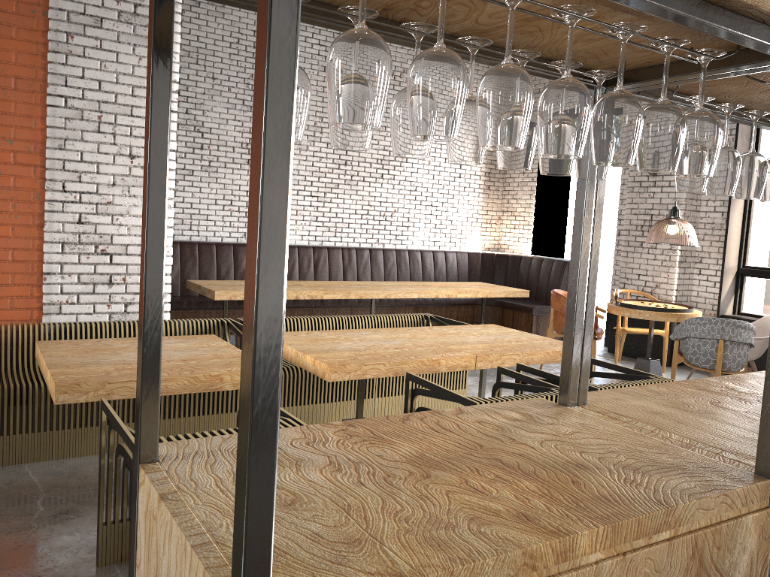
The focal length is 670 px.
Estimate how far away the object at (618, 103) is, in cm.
132.2
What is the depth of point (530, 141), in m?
1.514
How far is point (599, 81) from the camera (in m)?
1.655
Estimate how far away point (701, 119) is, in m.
1.413
